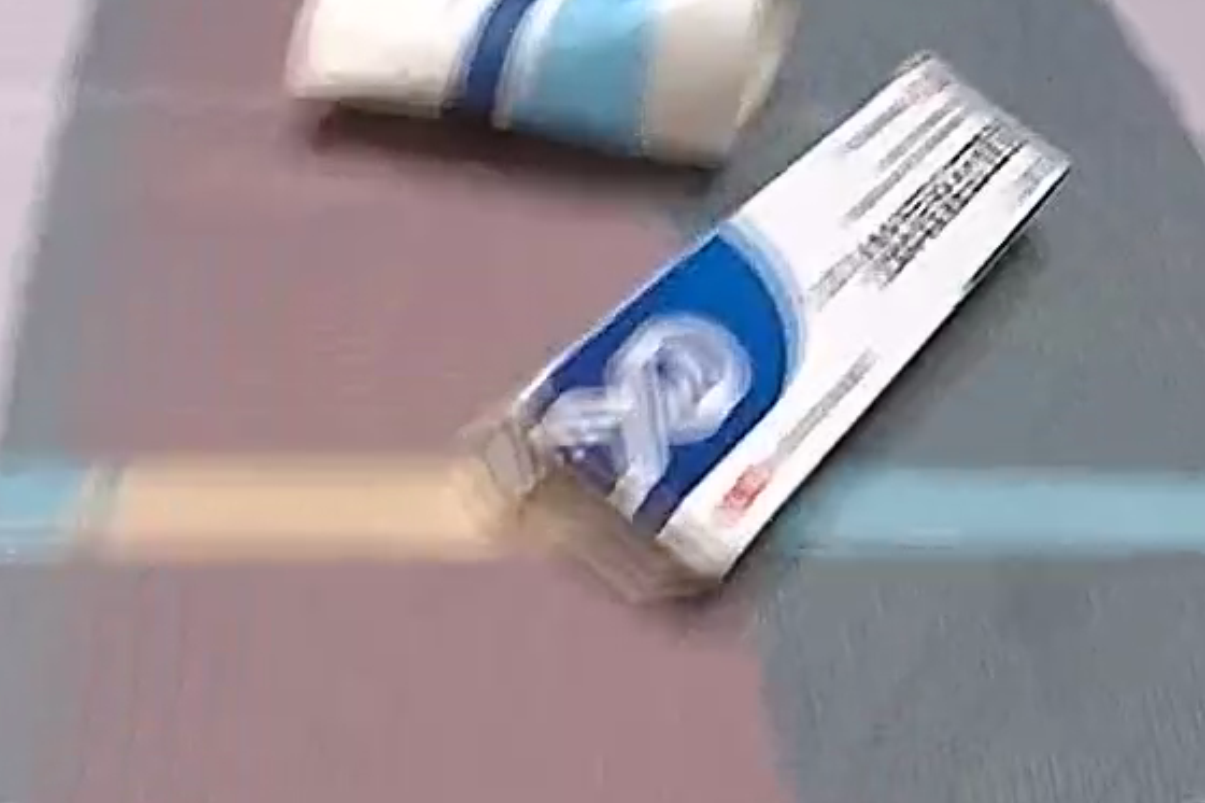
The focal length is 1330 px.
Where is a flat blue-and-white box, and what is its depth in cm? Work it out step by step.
Position in the image: (786, 330)
Edges: (698, 239), (882, 398)
Size in the image = sqrt((882 - 698)^2 + (398 - 239)^2) = 243 px
Physical size: about 4.1 cm
Distance from the camera = focal length * physical size / size in the image = 1330 * 4.1 / 243 = 22.4 cm
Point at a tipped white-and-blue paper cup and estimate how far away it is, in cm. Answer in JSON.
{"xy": [549, 39], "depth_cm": 23.9}
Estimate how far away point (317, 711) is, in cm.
18.8
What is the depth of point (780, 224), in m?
0.232
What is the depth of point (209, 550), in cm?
20.1
